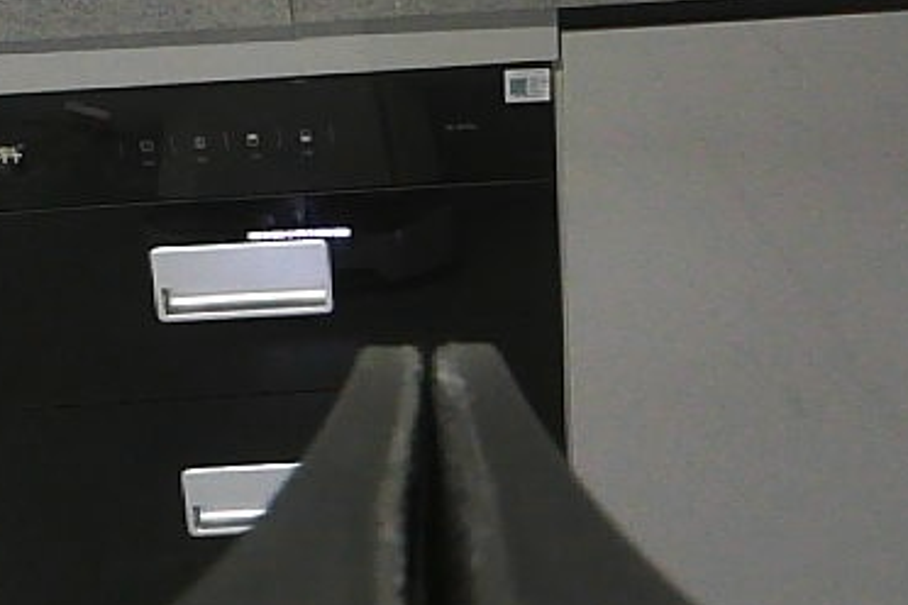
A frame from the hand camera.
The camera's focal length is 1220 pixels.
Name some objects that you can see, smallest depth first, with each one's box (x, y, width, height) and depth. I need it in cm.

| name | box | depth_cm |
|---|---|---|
| white handle | [149, 239, 183, 83] | 113.6 |
| white handle | [181, 461, 117, 76] | 122.0 |

